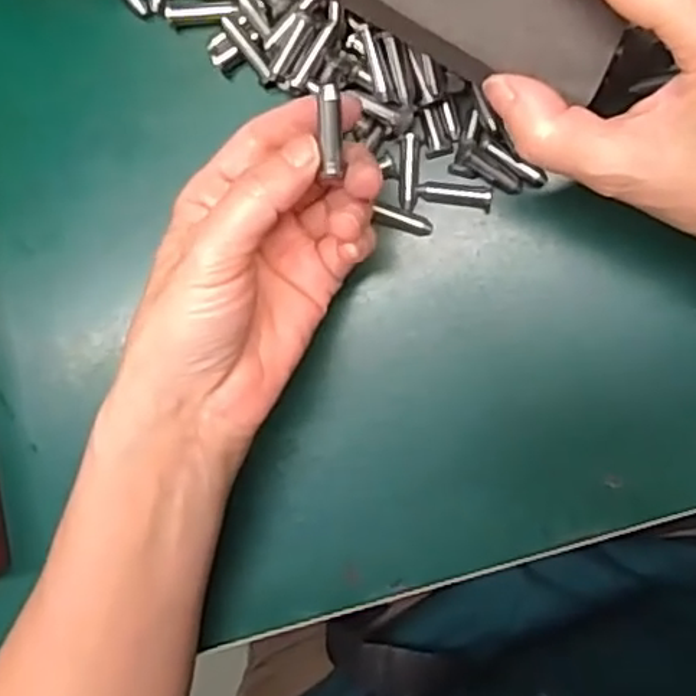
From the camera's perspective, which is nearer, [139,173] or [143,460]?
[143,460]

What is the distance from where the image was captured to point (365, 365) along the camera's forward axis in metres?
0.342

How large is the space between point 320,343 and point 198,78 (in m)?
0.124

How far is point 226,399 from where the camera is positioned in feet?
0.943

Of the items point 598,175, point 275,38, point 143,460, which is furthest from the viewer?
point 275,38

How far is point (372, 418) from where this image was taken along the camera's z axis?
0.342 metres

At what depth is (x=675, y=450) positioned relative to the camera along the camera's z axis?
0.332 m

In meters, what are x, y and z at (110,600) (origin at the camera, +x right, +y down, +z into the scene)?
(-0.081, 0.086, 0.303)

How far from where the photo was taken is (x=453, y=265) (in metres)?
0.337

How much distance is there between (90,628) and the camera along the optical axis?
0.304 m

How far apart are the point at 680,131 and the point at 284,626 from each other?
241mm

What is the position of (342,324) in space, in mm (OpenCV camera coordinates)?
(-2, -10, 343)

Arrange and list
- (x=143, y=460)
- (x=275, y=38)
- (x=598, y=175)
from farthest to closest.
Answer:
(x=275, y=38) → (x=143, y=460) → (x=598, y=175)

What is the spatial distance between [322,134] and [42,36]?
16.2 cm

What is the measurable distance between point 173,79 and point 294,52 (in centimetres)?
5.9

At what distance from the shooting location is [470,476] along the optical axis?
0.339 metres

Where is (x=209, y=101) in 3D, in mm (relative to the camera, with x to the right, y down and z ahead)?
(-58, -105, 349)

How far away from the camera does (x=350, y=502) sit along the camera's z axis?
34.3 centimetres

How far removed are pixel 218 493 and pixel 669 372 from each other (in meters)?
0.184

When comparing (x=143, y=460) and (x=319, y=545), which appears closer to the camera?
(x=143, y=460)

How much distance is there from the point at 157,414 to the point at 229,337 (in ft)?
0.113

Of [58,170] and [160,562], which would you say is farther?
[58,170]

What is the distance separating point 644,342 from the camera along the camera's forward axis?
333 millimetres
